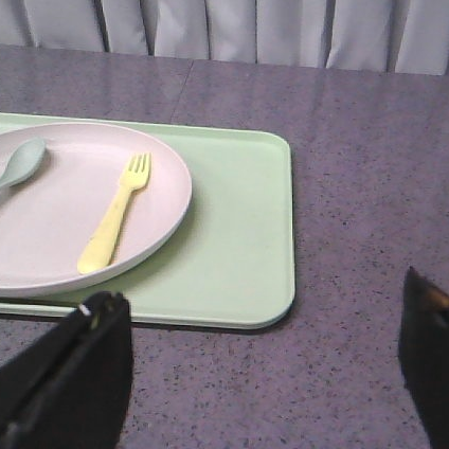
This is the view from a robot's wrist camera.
the spot where the green tray @ <223, 273> is: what camera-relative move (left/right, up/down, forward/back) gets the fork @ <96, 257> there?
A. right 97 mm, then down 13 mm, then forward 2 mm B. left 97 mm, then down 13 mm, then forward 2 mm
A.
To avoid the plate @ <33, 231>, does the gripper go right or left?
A. right B. left
A.
